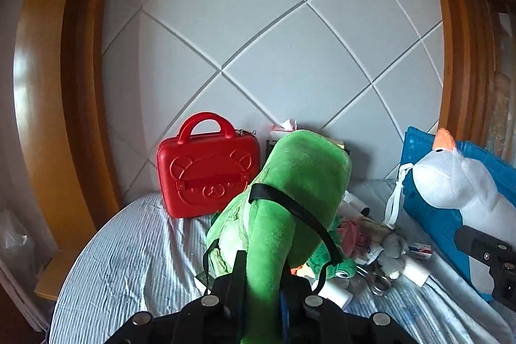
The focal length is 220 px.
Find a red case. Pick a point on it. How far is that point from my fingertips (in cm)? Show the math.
Where the fingertips would meet: at (258, 259), depth ≈ 13.1 cm
Red case: at (206, 173), depth ≈ 59.4 cm
Forward = object depth - fingertip depth = 59.4 - 13.1 = 46.3 cm
Right of the fingertips ≈ -14.3 cm
Down from the fingertips ≈ -10.9 cm
Straight-line distance = √(forward² + right² + down²) = √(46.3² + (-14.3)² + (-10.9)²) = 49.7 cm
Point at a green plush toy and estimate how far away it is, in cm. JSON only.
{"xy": [289, 209], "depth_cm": 10.9}
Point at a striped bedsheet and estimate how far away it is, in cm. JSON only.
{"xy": [122, 264], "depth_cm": 47.9}
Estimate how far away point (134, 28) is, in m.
0.514
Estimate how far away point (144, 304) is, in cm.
38.6
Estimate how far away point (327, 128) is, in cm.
81.4
